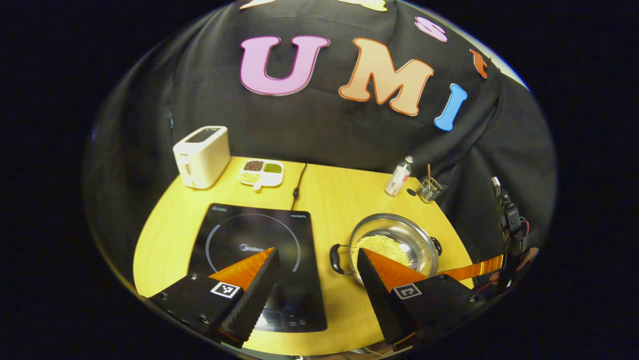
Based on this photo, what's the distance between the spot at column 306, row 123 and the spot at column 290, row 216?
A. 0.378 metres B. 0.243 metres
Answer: A. 0.378 metres
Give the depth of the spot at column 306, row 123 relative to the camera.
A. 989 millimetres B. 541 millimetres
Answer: B. 541 millimetres
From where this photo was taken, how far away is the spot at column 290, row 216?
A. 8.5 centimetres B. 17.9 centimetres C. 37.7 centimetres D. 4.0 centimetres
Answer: C. 37.7 centimetres
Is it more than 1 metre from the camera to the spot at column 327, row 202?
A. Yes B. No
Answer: B. No
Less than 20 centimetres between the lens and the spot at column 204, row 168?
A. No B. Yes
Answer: A. No
